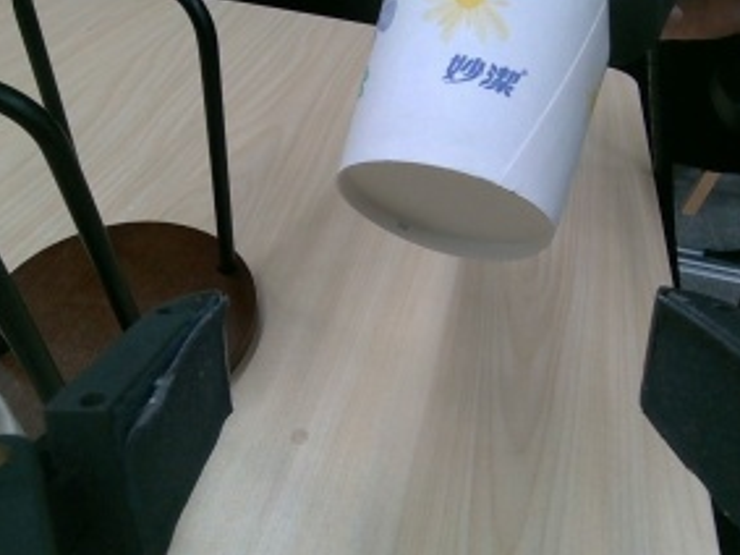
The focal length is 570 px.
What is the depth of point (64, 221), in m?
0.279
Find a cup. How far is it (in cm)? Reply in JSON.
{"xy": [490, 43], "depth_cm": 11.2}
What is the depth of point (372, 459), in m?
0.204
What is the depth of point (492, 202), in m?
0.123
